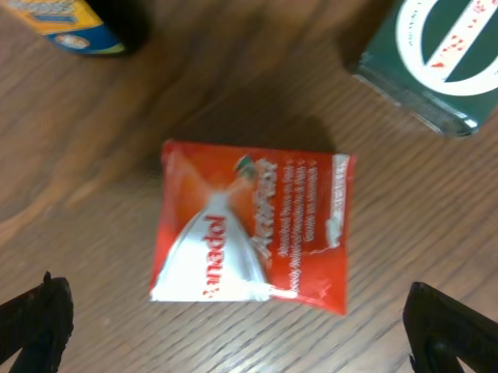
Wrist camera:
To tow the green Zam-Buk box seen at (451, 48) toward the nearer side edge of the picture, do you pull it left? No.
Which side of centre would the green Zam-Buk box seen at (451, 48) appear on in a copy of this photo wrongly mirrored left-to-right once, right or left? Left.
